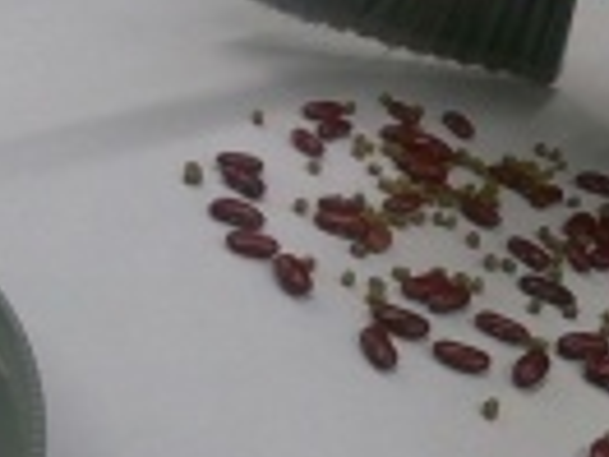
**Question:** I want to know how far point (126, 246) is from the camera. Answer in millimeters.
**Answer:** 284 millimeters.

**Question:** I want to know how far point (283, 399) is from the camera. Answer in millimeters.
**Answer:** 247 millimeters.

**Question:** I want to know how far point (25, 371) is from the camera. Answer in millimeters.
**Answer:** 193 millimeters.

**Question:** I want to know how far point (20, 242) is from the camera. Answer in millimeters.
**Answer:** 275 millimeters.

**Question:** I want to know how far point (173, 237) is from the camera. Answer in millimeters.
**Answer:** 292 millimeters.

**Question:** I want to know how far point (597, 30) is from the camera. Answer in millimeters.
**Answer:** 521 millimeters.

